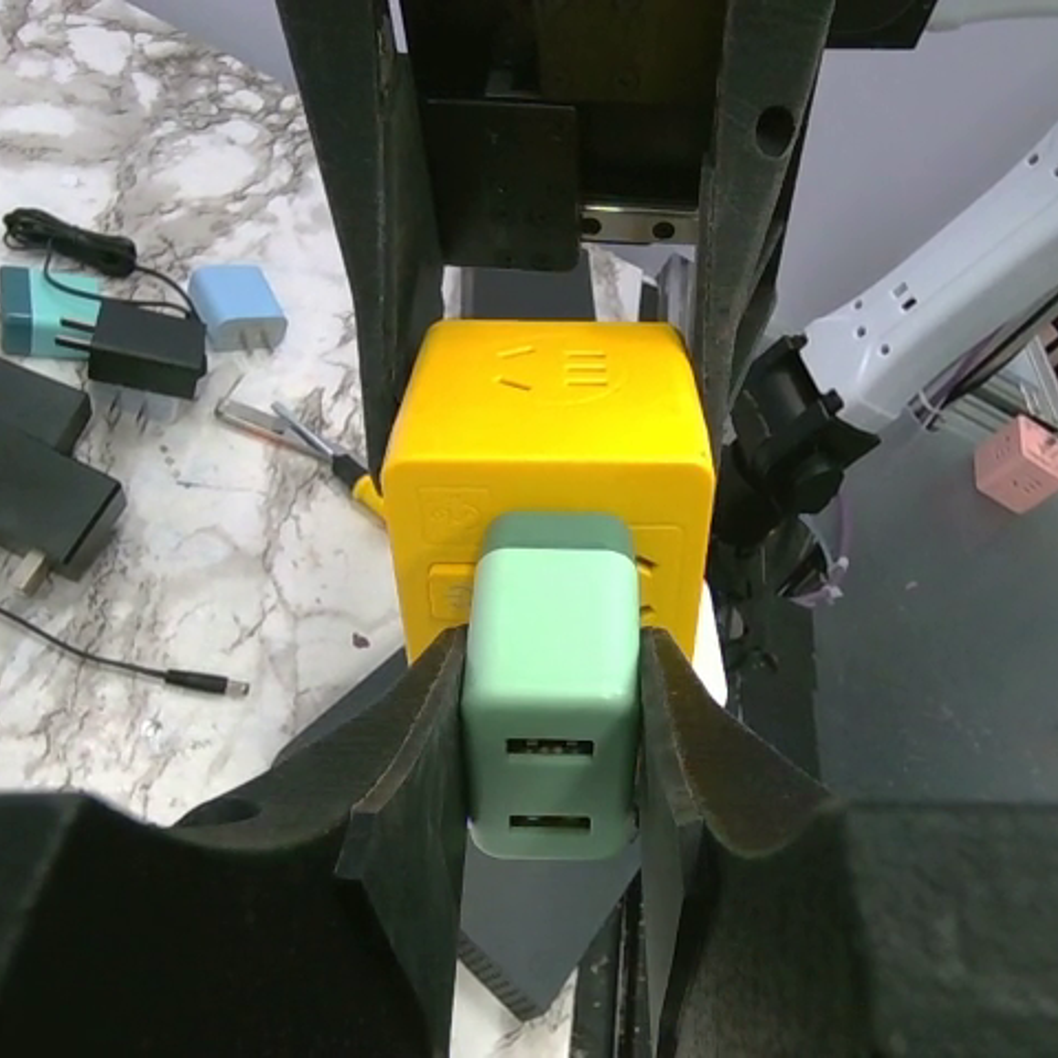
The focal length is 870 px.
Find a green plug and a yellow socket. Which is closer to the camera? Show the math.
Green plug: pixel (549, 673), depth ~ 12.2 cm
Yellow socket: pixel (549, 452), depth ~ 15.0 cm
Comparison: 12.2 < 15.0
Closer: green plug
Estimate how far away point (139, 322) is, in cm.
42.4
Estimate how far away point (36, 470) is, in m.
0.369
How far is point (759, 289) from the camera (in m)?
0.217
